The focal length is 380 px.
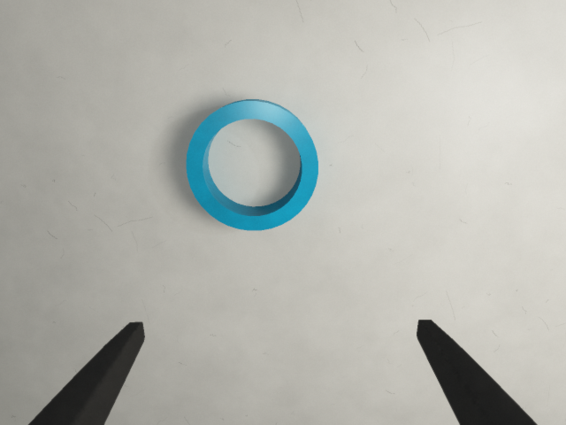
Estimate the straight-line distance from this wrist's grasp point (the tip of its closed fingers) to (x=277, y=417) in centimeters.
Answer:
32.4

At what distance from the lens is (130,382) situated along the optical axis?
1.266ft

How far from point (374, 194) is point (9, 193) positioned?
1.012 feet

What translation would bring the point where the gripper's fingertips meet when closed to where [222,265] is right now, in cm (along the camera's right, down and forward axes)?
(-5.4, 0.6, 20.8)

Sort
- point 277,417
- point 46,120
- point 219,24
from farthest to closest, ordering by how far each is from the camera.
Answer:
point 277,417, point 46,120, point 219,24

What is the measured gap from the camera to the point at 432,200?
324mm

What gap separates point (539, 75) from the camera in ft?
0.954

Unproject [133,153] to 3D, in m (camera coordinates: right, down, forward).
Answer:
(-0.122, -0.048, 0.307)

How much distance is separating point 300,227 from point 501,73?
19.8 centimetres

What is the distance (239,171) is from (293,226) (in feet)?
0.220

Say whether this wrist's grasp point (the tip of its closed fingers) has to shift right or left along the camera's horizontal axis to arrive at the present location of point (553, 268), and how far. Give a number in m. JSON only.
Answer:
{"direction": "right", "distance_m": 0.250}

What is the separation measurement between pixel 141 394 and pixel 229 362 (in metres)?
0.101

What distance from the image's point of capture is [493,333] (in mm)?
371

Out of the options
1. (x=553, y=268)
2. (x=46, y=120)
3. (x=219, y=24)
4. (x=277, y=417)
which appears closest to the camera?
(x=219, y=24)

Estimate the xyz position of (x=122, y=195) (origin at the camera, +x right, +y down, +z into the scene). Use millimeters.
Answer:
(-136, -15, 319)

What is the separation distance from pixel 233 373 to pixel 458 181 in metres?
0.282

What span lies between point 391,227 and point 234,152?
150 mm

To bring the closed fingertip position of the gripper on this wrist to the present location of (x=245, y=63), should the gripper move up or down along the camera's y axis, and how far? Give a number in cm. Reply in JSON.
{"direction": "up", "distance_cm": 15.4}

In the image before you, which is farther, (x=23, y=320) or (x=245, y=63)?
(x=23, y=320)

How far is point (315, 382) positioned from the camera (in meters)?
0.389

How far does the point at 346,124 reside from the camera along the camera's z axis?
11.86 inches

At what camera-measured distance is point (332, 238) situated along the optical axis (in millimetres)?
335

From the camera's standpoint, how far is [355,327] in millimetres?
367

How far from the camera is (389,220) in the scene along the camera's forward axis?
33.0 centimetres

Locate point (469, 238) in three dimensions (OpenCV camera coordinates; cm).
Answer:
(16.6, 2.3, 33.6)

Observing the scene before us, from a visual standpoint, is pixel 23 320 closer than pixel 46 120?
No

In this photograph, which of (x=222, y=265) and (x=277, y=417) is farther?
(x=277, y=417)
